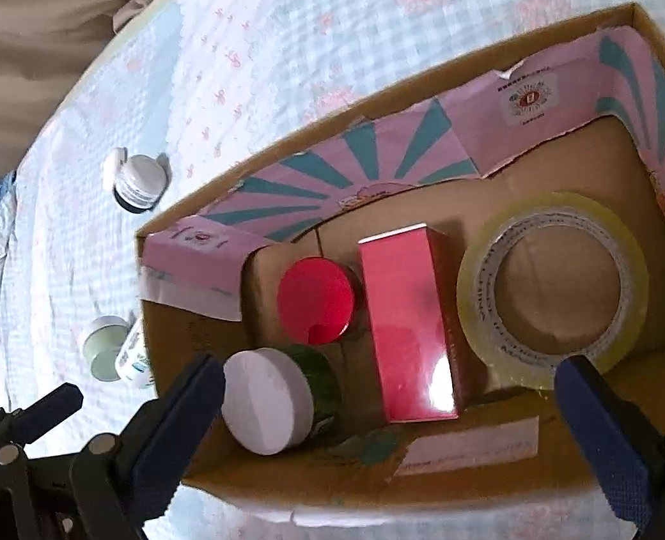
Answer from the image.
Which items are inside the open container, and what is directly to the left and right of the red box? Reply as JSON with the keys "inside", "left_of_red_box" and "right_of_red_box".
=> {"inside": ["red-lidded jar", "white-lidded green jar", "red box", "roll of clear tape"], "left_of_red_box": "red-lidded jar", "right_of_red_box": "roll of clear tape"}
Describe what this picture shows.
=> A gripper reaches over an open cardboard box holding two jars, a red box and a roll of tape, with a few small containers lying outside it on a patterned cloth.
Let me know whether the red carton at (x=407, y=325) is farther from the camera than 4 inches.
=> Yes
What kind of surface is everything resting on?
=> A pale patterned fabric cover
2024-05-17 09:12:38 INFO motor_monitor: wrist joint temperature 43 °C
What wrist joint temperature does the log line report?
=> The log line reports a wrist joint temperature of 43 °C.
